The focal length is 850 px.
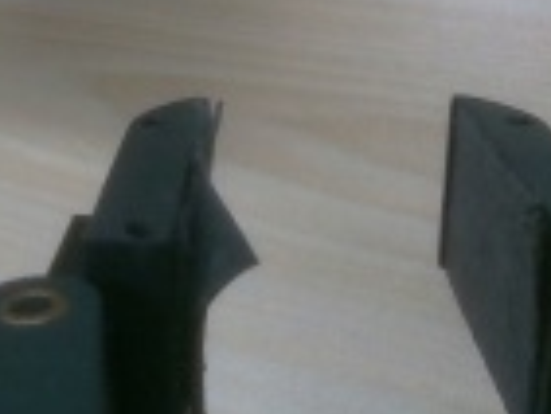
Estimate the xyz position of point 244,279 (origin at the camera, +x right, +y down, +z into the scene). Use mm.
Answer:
(-6, 13, 157)

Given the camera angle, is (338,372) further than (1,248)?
No

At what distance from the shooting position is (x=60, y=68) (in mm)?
198

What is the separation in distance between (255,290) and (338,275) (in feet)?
0.049

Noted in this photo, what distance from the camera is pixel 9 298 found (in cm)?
7.1

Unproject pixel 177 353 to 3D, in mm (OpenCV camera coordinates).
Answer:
(-9, 13, 76)

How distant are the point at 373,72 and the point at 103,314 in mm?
121

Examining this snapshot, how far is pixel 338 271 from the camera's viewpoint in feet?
0.507

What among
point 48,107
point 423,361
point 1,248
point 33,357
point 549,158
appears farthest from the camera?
point 48,107

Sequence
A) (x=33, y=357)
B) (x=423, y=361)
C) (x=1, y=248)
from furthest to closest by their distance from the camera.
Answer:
(x=1, y=248)
(x=423, y=361)
(x=33, y=357)

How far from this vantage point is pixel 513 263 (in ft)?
0.269

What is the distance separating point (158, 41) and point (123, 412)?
13.4 cm

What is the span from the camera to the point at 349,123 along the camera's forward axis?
0.570ft

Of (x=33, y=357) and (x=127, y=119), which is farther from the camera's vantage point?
(x=127, y=119)

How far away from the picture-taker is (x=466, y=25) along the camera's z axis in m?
0.184

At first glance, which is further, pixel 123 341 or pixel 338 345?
pixel 338 345

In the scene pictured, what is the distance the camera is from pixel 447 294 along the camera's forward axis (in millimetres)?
148

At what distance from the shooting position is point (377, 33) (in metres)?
0.187

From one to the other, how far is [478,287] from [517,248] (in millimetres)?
13

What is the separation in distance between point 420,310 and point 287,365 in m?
0.024

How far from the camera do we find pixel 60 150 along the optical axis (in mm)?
183

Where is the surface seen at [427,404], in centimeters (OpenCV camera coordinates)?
(2.4, 3.1, 13.8)

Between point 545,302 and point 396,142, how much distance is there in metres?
0.096
